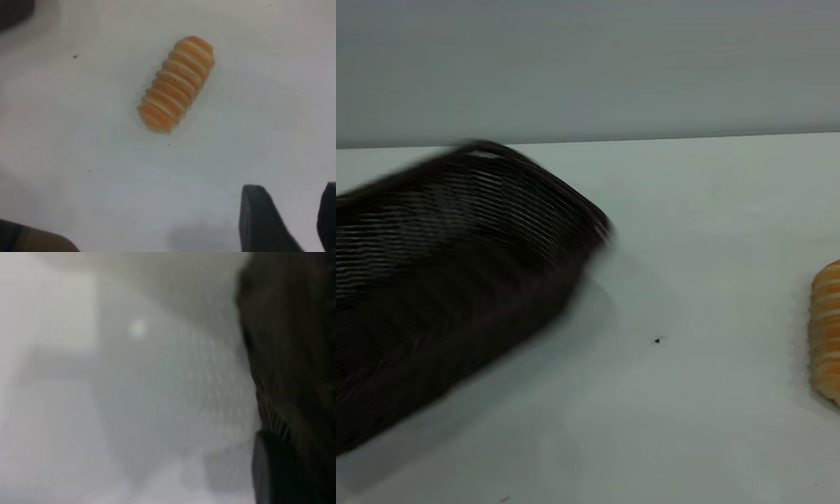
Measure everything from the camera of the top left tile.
**Work out how long the bread seen at <176, 84> is. I need it in inches. Number only.**
5.7

**Give your best guess for how wide the bread seen at <176, 84> is. I need it in inches. Number only.**
2.4

